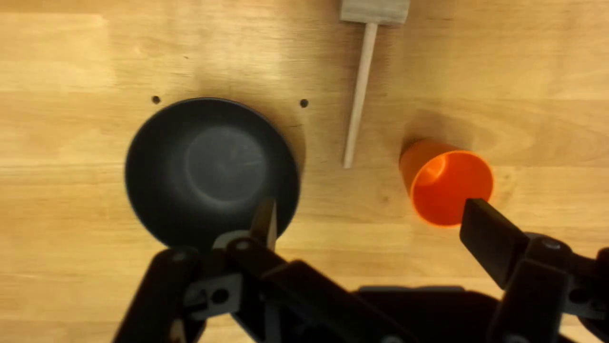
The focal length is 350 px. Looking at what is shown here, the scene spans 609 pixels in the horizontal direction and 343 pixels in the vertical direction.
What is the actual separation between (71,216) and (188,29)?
10.68 inches

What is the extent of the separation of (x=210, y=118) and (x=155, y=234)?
0.444ft

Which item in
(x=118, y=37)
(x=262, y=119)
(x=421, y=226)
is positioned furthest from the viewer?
(x=421, y=226)

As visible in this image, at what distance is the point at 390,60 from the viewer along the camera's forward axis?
37.1 centimetres

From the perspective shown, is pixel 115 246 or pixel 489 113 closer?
pixel 489 113

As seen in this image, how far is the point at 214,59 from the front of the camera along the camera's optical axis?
372 mm

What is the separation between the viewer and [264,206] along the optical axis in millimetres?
142

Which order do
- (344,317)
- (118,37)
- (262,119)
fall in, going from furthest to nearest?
1. (118,37)
2. (262,119)
3. (344,317)

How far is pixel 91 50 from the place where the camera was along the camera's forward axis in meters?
0.37

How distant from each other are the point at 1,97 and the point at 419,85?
0.46 m

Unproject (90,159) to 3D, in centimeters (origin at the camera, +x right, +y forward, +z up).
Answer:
(-25.3, 40.8, 1.5)

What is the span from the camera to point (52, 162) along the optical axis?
41.0cm

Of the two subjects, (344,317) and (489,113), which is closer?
(344,317)

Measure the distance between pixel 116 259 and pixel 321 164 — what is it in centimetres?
29.2

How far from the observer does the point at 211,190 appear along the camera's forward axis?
16.38 inches

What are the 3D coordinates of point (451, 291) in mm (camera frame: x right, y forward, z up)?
(40, 96, -32)

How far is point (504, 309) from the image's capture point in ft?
0.25

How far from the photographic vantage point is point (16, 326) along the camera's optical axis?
487 mm

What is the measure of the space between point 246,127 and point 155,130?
0.09 metres

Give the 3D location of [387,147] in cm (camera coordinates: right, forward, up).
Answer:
(9.4, 40.1, 2.9)

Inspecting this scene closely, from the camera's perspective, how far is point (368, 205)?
0.42 metres

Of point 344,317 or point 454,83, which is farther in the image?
point 454,83

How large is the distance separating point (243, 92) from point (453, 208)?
25.5 centimetres
